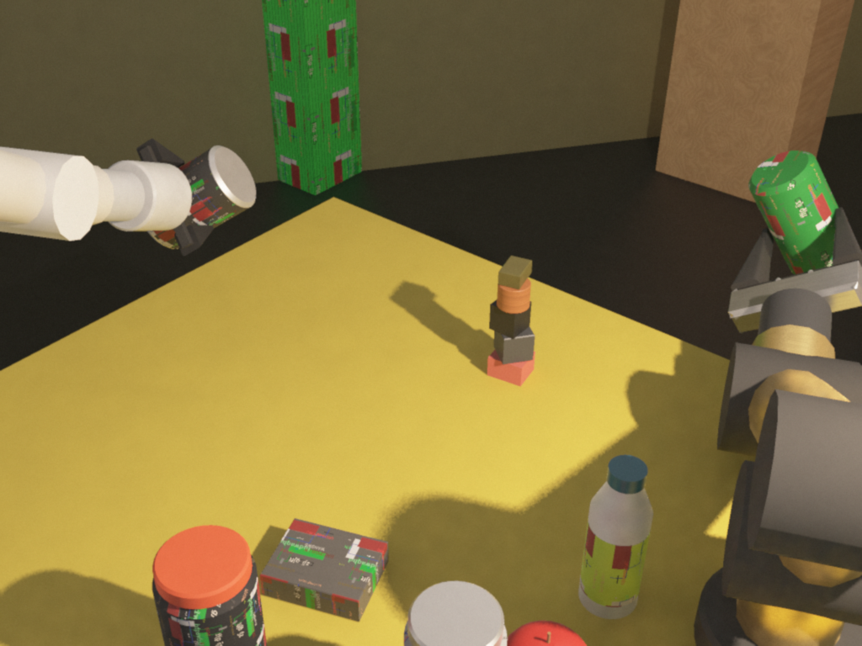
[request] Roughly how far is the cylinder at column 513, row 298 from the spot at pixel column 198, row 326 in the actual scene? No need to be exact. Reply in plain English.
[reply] Close to 386 mm.
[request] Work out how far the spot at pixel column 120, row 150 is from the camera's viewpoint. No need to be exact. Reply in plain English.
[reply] It's roughly 3059 mm from the lens.
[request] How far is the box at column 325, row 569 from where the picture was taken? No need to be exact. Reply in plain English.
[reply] The camera is 847 mm from the box at column 325, row 569.
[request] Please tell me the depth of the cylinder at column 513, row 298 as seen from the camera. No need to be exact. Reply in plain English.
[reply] Roughly 1035 mm.
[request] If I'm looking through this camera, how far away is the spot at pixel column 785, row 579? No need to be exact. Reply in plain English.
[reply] Estimated at 708 mm.
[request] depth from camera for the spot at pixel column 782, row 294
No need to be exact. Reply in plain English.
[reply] Its depth is about 1011 mm.
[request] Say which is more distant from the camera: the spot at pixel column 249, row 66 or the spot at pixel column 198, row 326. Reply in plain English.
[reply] The farther one is the spot at pixel column 249, row 66.
